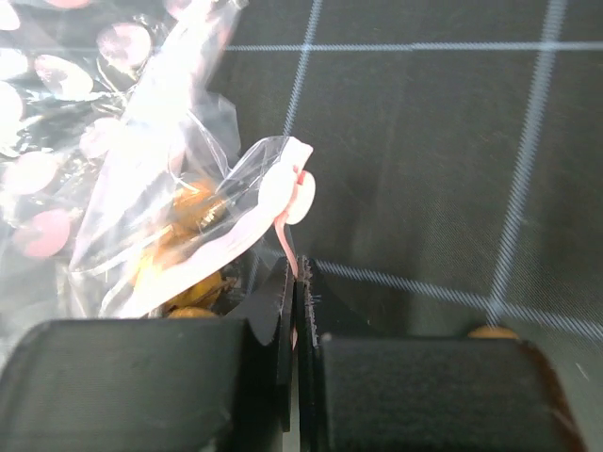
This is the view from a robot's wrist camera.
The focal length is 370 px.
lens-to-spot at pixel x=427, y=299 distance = 0.153 metres
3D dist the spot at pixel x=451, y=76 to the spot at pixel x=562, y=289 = 0.098 metres
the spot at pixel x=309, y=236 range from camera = 0.177 metres
